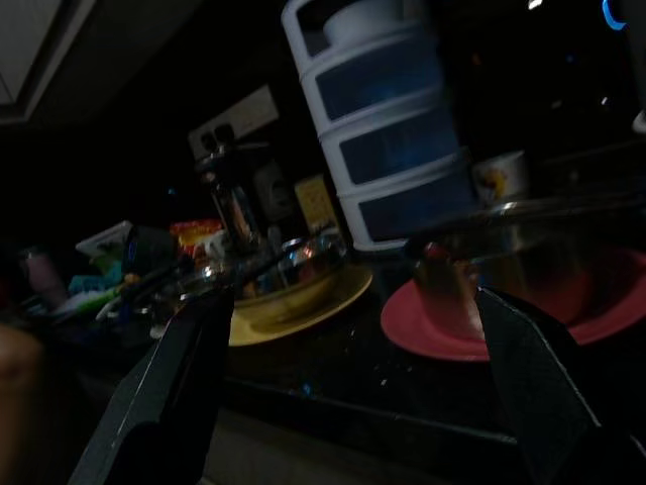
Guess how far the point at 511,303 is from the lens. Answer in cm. 9.4 centimetres
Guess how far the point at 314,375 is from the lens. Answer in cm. 34.0 centimetres
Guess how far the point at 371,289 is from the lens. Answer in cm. 47.5 centimetres
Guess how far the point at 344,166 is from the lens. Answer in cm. 61.4 centimetres
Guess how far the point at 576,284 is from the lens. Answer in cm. 26.0 centimetres
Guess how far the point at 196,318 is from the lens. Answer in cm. 8.4 centimetres
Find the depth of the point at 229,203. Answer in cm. 76.1 centimetres
